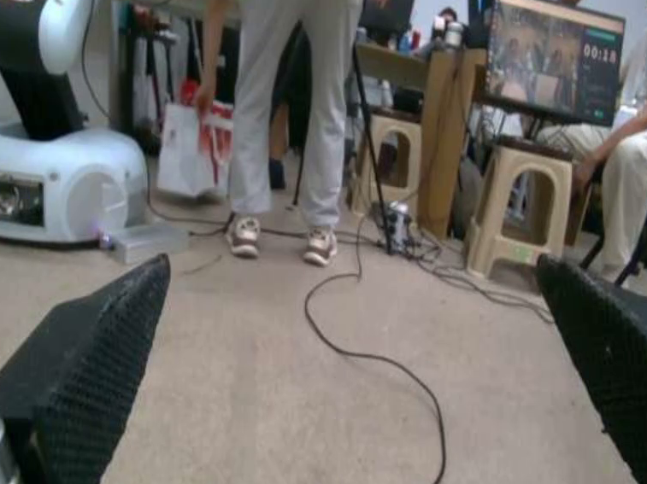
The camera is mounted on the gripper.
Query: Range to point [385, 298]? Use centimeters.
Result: roughly 133.1 cm
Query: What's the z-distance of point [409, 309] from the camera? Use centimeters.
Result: roughly 130.7 cm
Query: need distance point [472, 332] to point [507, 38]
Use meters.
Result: roughly 0.992 m
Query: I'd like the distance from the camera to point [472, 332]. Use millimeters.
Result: roughly 1261 mm
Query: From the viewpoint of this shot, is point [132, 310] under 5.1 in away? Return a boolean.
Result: true
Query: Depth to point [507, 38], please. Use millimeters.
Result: roughly 1726 mm
